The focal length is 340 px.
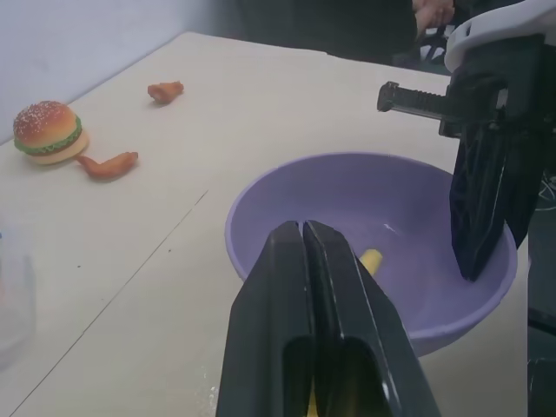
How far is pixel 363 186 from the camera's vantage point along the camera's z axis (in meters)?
0.232

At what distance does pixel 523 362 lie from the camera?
0.846ft

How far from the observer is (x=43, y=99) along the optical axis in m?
0.575

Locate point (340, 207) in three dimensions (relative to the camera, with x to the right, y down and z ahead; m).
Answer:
(0.043, -0.002, 0.234)

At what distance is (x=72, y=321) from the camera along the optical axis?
0.986 ft

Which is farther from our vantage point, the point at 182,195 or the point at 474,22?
the point at 182,195

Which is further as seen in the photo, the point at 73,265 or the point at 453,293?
the point at 73,265

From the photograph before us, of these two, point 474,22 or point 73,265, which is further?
point 73,265

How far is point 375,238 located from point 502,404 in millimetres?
152

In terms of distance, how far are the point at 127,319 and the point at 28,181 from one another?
11.24 inches

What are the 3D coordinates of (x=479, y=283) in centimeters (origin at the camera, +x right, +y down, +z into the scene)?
(9.6, 3.5, 16.2)

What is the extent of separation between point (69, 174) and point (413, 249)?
444 millimetres

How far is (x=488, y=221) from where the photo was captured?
162mm

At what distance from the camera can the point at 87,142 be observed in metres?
0.478

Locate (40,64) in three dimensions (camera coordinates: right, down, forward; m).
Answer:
(-0.387, -0.238, 0.553)

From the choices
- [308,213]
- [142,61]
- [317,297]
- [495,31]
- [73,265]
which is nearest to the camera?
[317,297]

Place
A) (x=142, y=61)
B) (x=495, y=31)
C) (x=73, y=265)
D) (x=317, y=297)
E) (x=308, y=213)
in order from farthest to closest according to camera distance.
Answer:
(x=142, y=61)
(x=73, y=265)
(x=308, y=213)
(x=495, y=31)
(x=317, y=297)

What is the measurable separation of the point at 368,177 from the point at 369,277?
0.567 feet

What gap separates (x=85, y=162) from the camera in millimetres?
436

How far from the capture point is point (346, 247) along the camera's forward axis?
7.5 cm

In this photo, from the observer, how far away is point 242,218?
0.193 m

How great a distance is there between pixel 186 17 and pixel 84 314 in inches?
27.84

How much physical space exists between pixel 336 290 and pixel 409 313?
0.134 m
